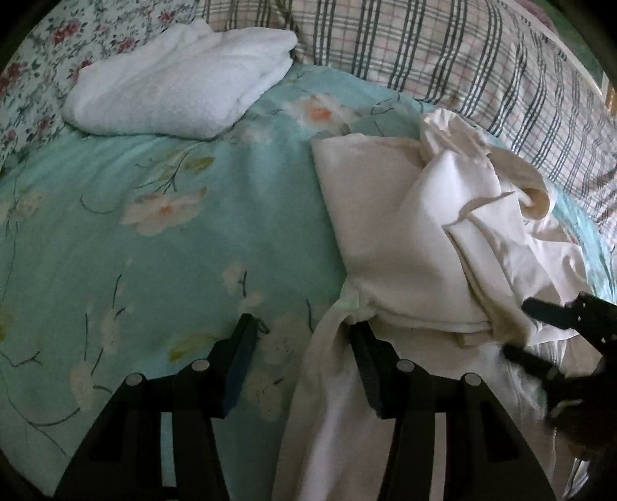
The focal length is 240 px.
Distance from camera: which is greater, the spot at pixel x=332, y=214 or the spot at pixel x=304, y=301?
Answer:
spot at pixel x=332, y=214
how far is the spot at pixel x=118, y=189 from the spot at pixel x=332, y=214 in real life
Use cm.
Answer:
20.3
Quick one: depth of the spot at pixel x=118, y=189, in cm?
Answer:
17.3
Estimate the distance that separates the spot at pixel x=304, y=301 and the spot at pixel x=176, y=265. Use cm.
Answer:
8.8
